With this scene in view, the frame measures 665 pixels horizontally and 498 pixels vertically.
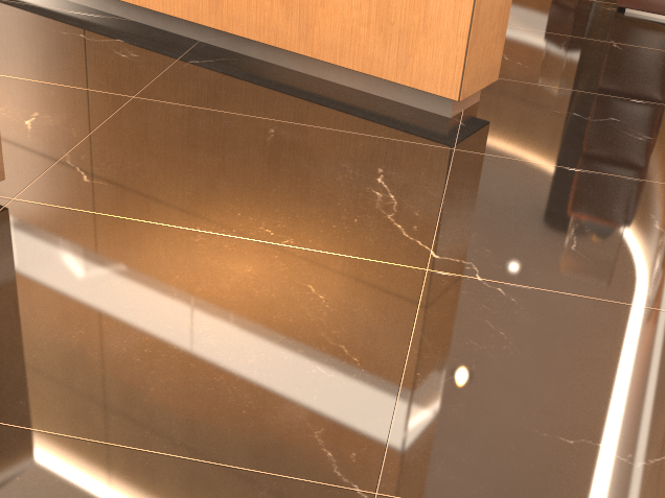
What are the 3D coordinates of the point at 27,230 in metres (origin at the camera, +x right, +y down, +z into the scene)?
(-0.91, -0.06, 2.86)

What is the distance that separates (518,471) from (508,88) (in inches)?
107

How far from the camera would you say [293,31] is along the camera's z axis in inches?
167

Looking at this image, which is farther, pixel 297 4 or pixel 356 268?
pixel 297 4

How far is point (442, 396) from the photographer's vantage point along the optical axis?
7.55ft

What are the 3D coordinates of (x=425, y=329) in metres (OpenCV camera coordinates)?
(0.26, 0.22, 2.56)

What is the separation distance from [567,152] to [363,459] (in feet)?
6.96

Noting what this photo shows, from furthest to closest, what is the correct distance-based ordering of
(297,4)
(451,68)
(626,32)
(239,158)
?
(626,32)
(297,4)
(451,68)
(239,158)

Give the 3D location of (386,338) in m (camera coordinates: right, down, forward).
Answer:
(0.15, 0.24, 2.50)

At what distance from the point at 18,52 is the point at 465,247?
2361 millimetres

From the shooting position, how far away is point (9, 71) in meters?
4.02

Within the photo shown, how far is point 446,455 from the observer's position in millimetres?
2111

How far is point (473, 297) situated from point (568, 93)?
2077 millimetres

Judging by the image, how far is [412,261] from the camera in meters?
2.89

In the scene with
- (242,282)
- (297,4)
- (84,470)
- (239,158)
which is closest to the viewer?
(84,470)

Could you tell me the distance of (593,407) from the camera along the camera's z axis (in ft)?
7.57

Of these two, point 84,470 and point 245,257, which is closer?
point 84,470

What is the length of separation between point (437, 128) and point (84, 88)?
1471 mm

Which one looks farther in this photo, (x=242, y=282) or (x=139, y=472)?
(x=242, y=282)

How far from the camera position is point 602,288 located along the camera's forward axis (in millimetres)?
2836

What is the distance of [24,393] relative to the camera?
2.20 meters

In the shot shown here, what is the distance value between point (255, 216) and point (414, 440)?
3.79 ft

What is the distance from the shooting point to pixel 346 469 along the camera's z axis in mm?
2047
